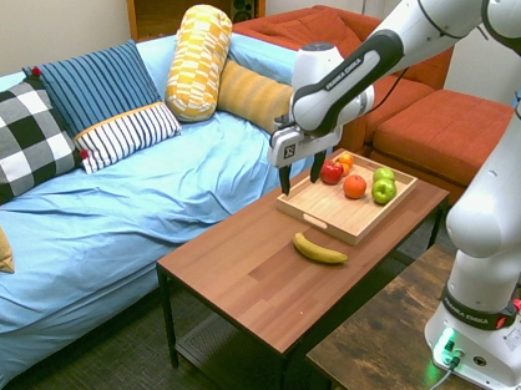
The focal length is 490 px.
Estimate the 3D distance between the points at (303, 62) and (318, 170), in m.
0.298
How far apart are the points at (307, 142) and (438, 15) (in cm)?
42.3
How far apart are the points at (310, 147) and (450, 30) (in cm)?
42.7
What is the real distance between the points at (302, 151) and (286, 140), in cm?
6.9
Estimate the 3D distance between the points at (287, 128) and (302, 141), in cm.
5.3
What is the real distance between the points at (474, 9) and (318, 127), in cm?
31.2
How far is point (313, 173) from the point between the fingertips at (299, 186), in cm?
4.6
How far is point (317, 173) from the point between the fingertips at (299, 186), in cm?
5.2
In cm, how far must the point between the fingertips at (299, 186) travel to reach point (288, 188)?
5.2
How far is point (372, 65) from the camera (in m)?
0.799
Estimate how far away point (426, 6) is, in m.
0.736
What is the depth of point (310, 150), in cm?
112.0
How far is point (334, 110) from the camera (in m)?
0.875
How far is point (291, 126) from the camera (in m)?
1.056
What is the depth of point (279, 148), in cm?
105.2
